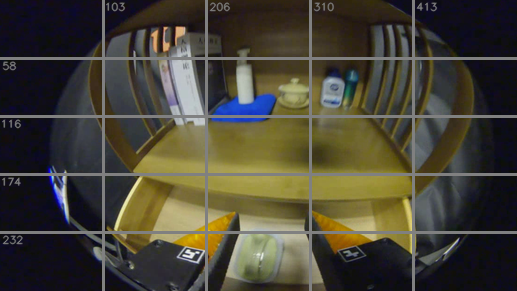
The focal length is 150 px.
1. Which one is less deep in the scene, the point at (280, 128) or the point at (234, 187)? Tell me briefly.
It's the point at (234, 187).
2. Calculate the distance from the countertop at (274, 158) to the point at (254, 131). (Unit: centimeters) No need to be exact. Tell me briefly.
About 9 centimeters, straight-line.
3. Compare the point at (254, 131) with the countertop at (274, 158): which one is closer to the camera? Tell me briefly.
the countertop at (274, 158)
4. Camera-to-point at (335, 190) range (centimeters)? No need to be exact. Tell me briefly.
About 17 centimeters.
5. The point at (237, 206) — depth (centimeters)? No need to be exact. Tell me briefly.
28 centimeters or so.
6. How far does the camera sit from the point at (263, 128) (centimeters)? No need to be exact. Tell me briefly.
31 centimeters or so.
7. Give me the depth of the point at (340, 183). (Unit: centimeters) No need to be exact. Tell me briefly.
17 centimeters.
